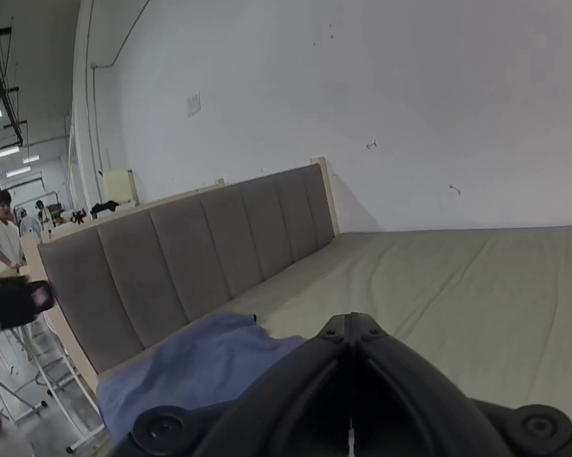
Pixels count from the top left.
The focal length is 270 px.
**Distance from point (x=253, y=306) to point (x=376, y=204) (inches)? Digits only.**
27.7

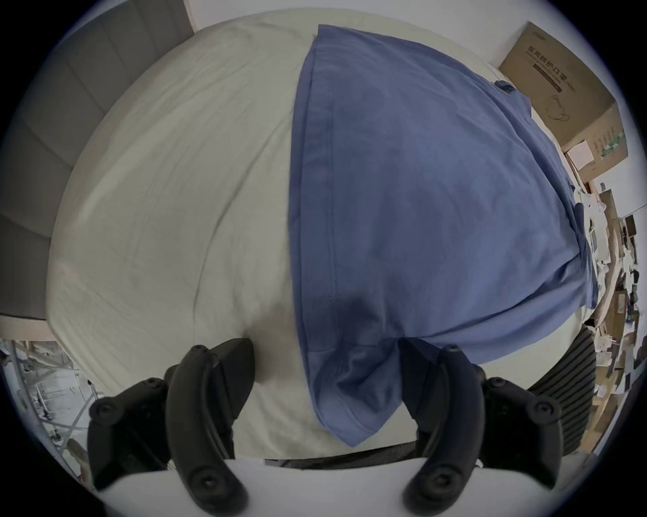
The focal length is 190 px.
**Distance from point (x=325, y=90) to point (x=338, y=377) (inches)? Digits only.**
9.7

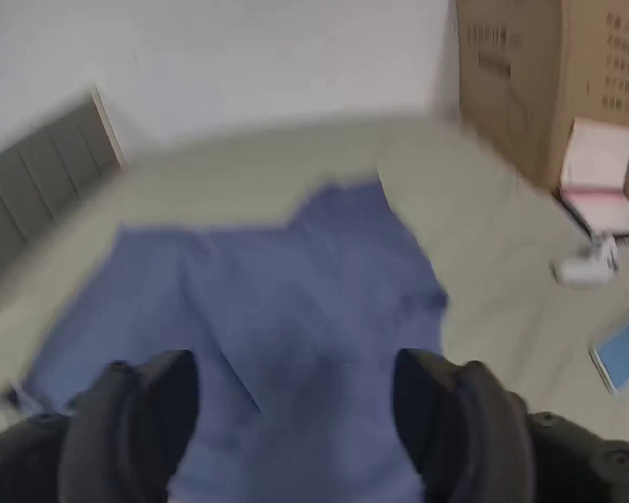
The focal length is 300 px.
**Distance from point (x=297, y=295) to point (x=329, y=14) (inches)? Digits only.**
37.0

